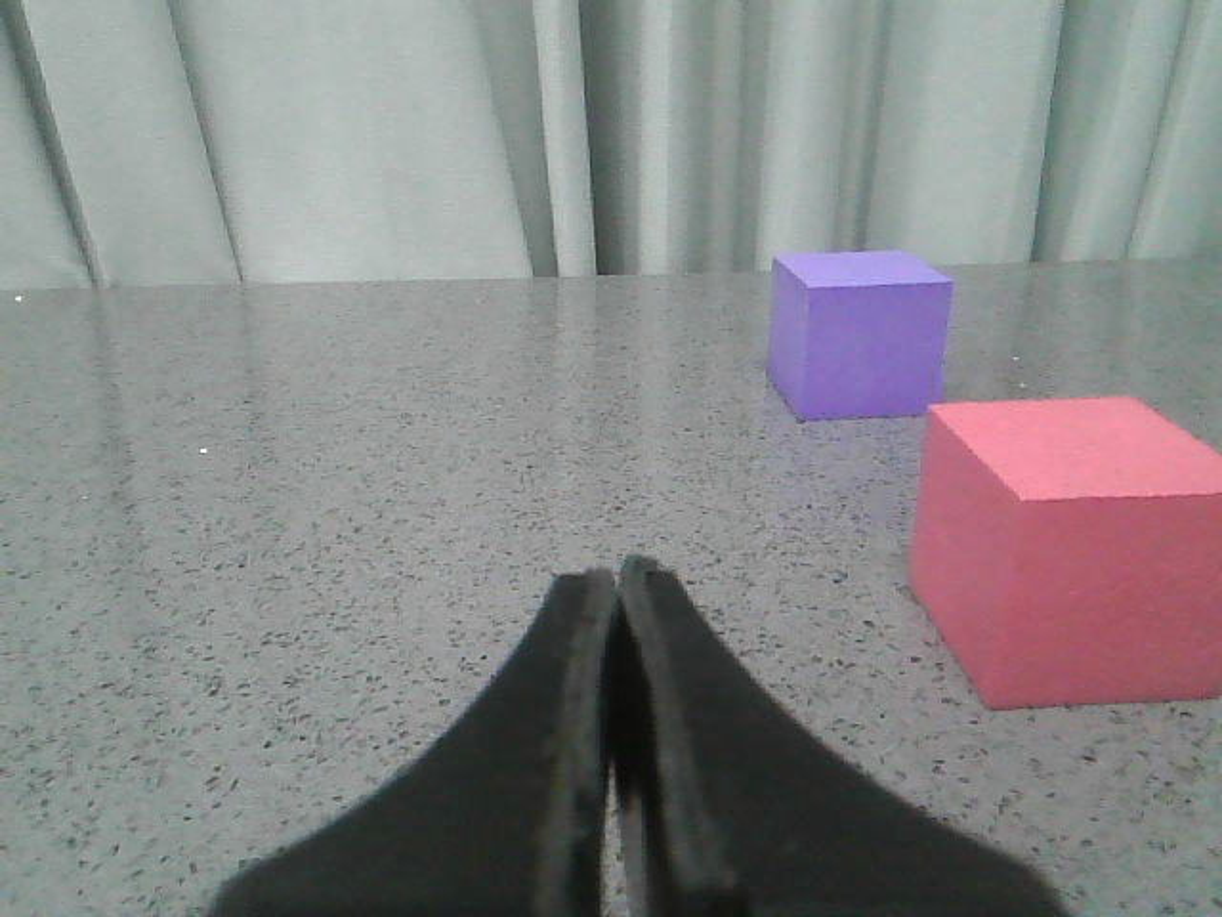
(1) Would the camera flash's light be stronger by the time it reached the pink-red cube near x=1066, y=558 than at the purple cube near x=860, y=316?
Solution: yes
(2) If I flick the pink-red cube near x=1066, y=558 sideways toward whichever left-or-right border of the image is farthest, does it go left or right?
Solution: left
(3) Is the purple cube near x=860, y=316's pixel x-coordinate less than half the image width?
Solution: no
(4) Adding atmospheric haze in post, where far objects fade toward gray, which of the pink-red cube near x=1066, y=558 or the purple cube near x=860, y=316 would keep more of its original color?
Solution: the pink-red cube
